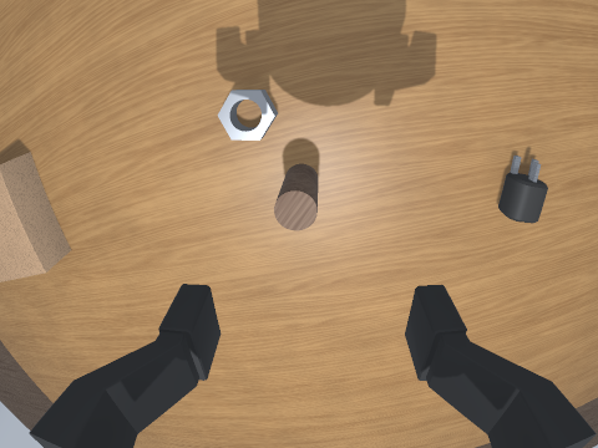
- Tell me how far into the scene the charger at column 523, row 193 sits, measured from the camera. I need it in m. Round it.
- It's roughly 0.23 m from the lens.
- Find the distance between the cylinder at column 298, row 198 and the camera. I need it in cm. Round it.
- 21 cm.
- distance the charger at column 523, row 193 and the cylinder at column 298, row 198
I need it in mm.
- Best guess: 191 mm.
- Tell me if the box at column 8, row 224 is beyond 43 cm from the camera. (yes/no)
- no
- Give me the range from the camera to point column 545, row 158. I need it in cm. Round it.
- About 24 cm from the camera.
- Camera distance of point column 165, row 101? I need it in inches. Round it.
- Close to 10 in.
